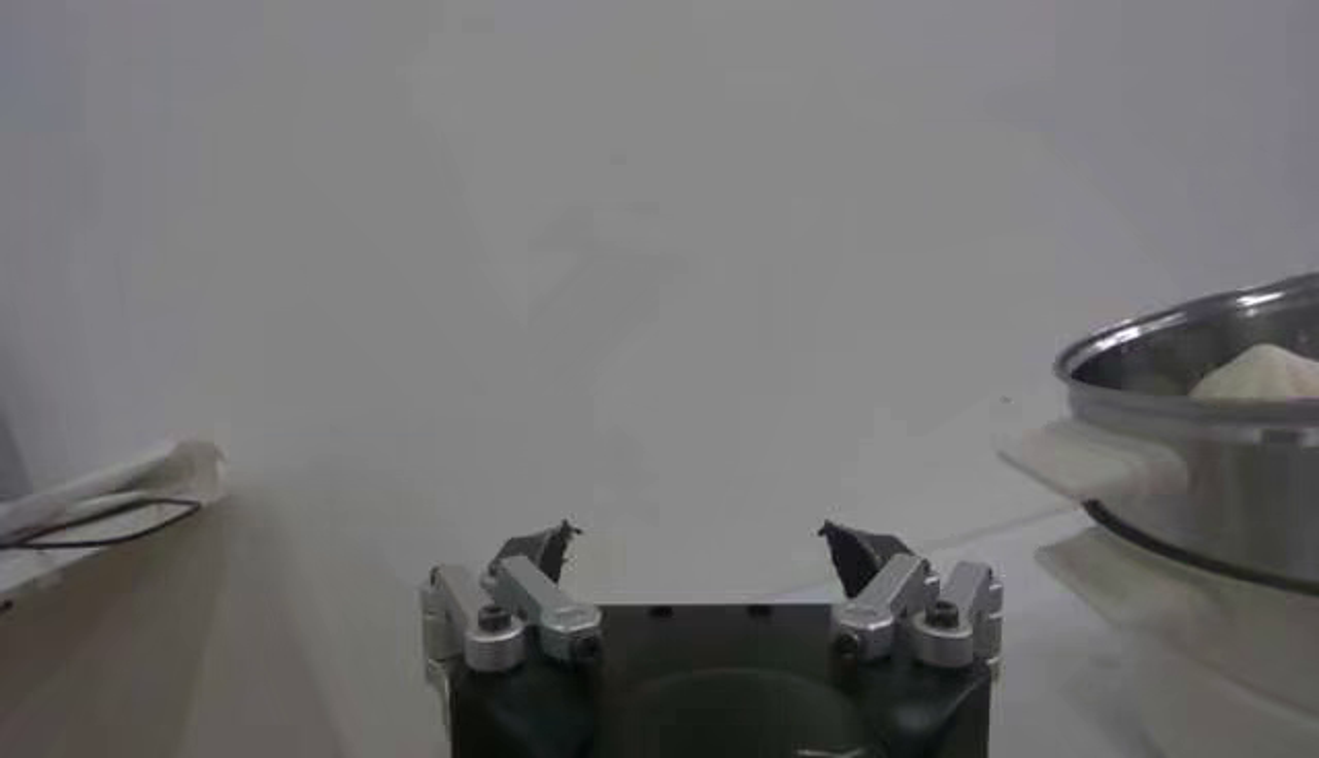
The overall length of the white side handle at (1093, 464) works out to 0.081m.
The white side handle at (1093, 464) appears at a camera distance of 0.295m.
